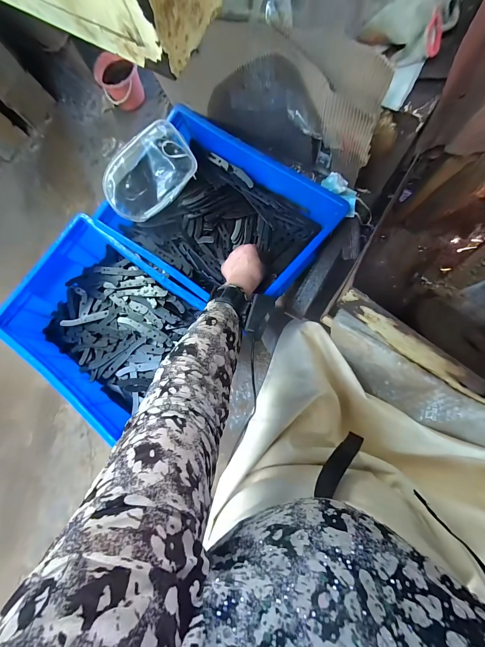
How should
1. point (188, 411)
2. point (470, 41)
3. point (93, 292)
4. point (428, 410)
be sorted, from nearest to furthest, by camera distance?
1. point (188, 411)
2. point (470, 41)
3. point (428, 410)
4. point (93, 292)

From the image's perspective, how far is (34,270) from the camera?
564 millimetres

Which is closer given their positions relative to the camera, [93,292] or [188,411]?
[188,411]

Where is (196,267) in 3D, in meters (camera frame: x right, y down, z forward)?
(-0.097, -0.117, 0.571)

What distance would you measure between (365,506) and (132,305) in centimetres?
53.2

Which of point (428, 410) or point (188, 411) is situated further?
point (428, 410)

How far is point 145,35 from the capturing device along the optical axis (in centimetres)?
22.4

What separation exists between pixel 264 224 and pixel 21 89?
1786mm

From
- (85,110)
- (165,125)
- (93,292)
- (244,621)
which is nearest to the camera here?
(244,621)

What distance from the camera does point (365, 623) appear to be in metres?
0.165

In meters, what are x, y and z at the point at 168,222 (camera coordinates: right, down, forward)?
(-0.167, -0.229, 0.612)

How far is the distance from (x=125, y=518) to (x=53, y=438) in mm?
1576

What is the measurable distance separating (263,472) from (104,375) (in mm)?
376

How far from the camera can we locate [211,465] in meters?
0.227

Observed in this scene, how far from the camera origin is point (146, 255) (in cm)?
52.9

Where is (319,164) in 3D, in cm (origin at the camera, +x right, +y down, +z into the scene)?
(14.7, -30.2, 51.6)

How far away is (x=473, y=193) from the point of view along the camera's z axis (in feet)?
1.320

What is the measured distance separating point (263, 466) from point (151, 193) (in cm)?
54.7

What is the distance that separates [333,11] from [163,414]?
1.704ft

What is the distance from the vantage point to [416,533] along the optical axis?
0.995 ft

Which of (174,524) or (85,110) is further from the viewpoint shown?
(85,110)

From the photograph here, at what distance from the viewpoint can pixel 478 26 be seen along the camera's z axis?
0.293 m

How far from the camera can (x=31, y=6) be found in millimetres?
263
